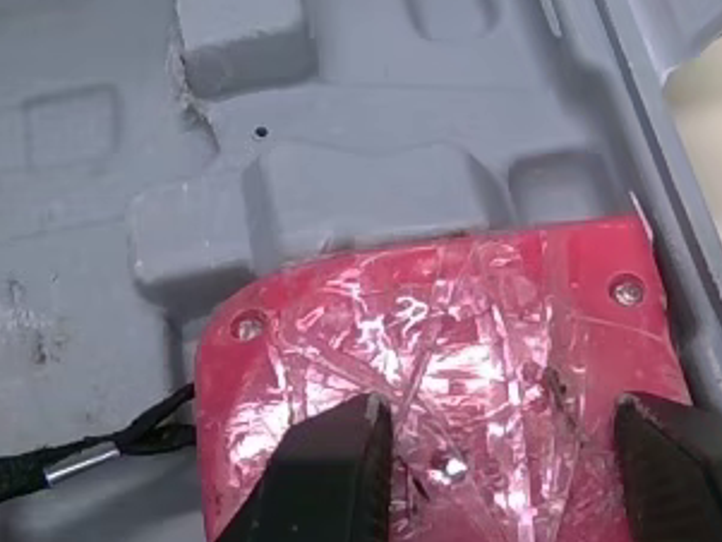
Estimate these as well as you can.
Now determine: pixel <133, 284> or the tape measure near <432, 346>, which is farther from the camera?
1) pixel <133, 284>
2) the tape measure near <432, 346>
1
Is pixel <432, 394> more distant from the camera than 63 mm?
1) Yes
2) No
1
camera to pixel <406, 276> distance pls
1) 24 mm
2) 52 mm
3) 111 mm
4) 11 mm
3
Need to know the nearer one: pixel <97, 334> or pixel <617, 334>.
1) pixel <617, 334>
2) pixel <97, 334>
1
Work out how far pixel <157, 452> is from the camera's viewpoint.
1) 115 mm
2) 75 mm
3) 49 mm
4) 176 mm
1
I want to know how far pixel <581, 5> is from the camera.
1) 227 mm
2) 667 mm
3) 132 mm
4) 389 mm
3
